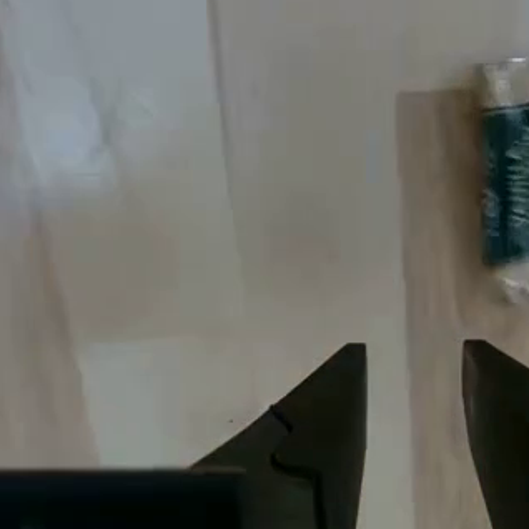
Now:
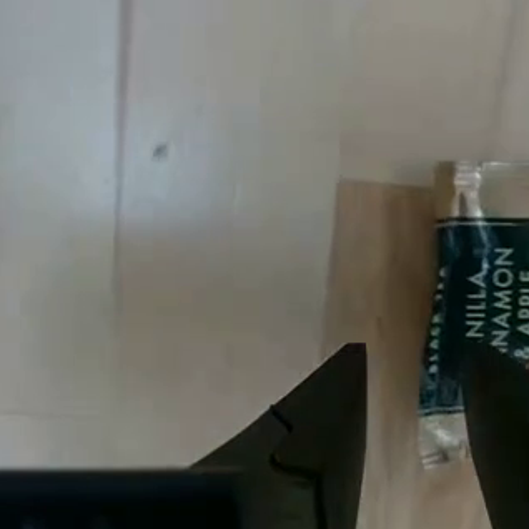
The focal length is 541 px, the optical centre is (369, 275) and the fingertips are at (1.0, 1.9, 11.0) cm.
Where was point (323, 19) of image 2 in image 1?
out of view
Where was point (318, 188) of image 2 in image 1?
[382, 98]
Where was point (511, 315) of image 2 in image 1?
out of view
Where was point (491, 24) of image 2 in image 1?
out of view
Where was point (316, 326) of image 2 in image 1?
[396, 215]
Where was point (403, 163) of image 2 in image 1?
[446, 70]
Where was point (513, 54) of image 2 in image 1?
out of view
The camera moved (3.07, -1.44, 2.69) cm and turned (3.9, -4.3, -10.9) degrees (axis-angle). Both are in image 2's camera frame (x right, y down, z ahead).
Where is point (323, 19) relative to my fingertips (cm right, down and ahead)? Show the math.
Same point in image 1: out of view, so can't triangulate
Estimated depth ≈ 10.2 cm
Right of the camera = (x - centre x) * depth / focal length = (323 - 369) * 10.2 / 541 = -0.9 cm
Down from the camera = (y - centre y) * depth / focal length = (19 - 275) * 10.2 / 541 = -4.8 cm
Offset = (right, down, depth) - fingertips = (-0.9, -4.8, 10.2) - (1.0, 1.9, 11.0) = (-1.9, -6.7, -0.8) cm
Between the fingers? no
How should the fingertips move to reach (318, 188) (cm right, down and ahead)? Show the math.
Same point in image 1: (382, 98)
Lens distortion: small
Corrected for the turn = (382, 98) rotated by (-3.9, 4.3, 10.9) degrees = (451, 146)
Shift in x = 451 - 318 = 133 px
Pixels from centre = 451 - 369 = 82 px
Depth = (focal length * move right - pixels from centre * move ahead) / shift = (541 * 3.07 - 82 * 2.69) / 133 = (1660.87 - 220.58) / 133 = 1440.29 / 133 = 10.8 cm
Right of the camera = (x - centre x) * depth / focal length = (318 - 369) * 10.8 / 541 = -1.0 cm
Down from the camera = (y - centre y) * depth / focal length = (188 - 275) * 10.8 / 541 = -1.7 cm
Offset = (right, down, depth) - fingertips = (-1.0, -1.7, 10.8) - (1.0, 1.9, 11.0) = (-2.0, -3.6, -0.2) cm
Between the fingers? no
